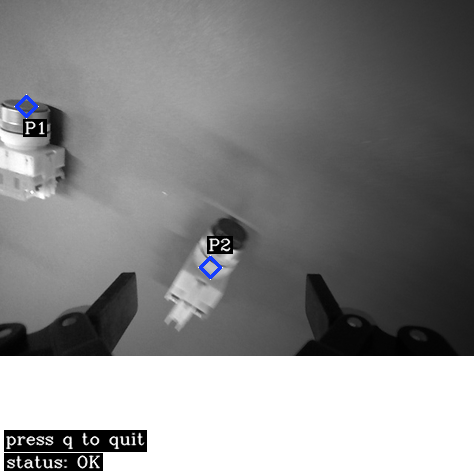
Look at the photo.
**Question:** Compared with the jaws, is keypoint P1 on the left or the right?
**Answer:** left

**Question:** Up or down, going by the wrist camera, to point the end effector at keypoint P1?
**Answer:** up

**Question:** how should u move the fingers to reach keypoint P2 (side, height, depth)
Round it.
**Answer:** left 1cm, then up 0cm, then forward 2cm

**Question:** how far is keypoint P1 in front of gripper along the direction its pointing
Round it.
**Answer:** 3cm

